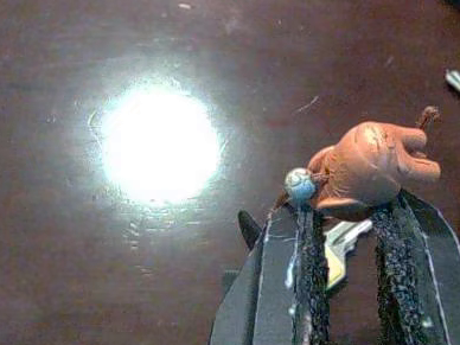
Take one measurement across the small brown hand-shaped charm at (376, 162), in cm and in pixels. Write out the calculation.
True size: about 2.5 cm
Opposite edges: (313, 197), (426, 136)
Size in pixels = sqrt((426 - 313)^2 + (197 - 136)^2) = 128 px
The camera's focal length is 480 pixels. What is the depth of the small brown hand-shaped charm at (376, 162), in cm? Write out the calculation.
Distance = focal length * true size / size in pixels = 480 * 2.5 / 128 = 9.4 cm
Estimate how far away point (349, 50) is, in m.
0.18
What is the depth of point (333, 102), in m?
0.17
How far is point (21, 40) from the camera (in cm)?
17.2
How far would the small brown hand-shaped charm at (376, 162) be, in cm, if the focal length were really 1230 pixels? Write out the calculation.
Distance = focal length * true size / size in pixels = 1230 * 2.5 / 128 = 24.0 cm
